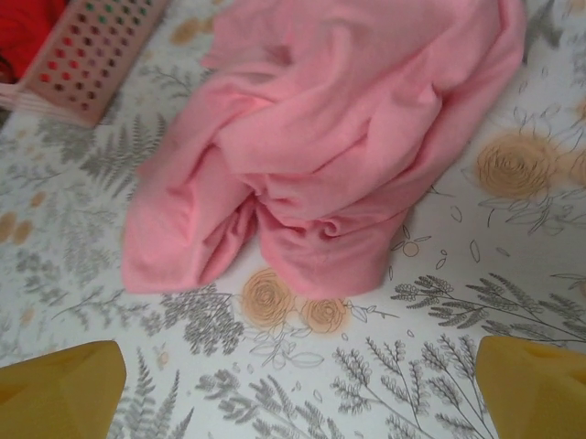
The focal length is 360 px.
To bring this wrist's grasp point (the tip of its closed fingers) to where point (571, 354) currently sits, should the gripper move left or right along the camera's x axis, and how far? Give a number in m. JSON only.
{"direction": "right", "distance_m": 0.060}

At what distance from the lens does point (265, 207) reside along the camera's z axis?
248 millimetres

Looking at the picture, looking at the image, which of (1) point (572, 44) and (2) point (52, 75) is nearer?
(1) point (572, 44)

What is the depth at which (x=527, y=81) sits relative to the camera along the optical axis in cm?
22.2

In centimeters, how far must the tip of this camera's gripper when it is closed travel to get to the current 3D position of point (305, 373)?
13.2

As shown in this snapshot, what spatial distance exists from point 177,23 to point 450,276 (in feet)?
1.339

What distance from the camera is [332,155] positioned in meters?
0.208

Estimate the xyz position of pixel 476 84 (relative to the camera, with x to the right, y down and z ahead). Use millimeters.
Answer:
(105, -78, 205)

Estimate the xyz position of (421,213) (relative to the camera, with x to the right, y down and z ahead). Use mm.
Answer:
(77, -4, 219)

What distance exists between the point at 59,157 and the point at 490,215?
1.456 ft

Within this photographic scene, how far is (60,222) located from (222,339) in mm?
241

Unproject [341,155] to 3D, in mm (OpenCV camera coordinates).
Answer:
(27, -38, 210)

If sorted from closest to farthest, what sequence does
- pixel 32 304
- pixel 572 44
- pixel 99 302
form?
1. pixel 572 44
2. pixel 99 302
3. pixel 32 304

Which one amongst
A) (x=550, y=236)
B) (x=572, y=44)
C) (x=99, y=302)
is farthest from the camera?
(x=99, y=302)

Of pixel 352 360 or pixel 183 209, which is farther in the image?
pixel 183 209

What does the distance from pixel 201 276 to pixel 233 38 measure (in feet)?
0.816

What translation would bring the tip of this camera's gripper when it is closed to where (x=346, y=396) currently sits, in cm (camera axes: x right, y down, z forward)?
(2.7, 6.4, 10.6)

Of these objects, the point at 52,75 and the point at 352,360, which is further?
the point at 52,75

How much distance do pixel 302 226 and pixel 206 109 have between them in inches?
3.89

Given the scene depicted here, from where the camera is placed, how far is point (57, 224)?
0.366m

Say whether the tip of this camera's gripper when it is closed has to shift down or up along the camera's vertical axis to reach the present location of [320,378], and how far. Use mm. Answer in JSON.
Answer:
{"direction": "down", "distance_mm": 57}

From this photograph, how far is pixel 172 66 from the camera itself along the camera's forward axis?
0.386 meters

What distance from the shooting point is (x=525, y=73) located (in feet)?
0.739

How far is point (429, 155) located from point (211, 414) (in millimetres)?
209

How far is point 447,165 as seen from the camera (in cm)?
21.4

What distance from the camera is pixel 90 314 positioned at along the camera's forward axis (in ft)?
0.988

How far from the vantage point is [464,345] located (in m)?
0.185
